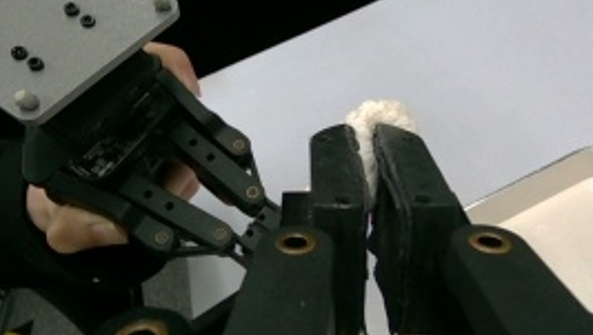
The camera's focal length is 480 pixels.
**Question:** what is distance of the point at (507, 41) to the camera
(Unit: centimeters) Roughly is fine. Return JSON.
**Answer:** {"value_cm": 40}

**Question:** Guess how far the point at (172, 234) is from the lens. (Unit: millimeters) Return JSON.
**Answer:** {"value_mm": 193}

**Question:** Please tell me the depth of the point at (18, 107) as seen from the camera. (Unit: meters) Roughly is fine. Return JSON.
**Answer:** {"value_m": 0.14}

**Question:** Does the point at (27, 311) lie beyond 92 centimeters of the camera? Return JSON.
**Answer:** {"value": true}

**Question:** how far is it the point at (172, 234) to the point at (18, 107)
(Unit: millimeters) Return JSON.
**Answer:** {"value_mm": 73}

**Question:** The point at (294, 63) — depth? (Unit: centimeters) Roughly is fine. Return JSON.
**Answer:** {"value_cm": 50}

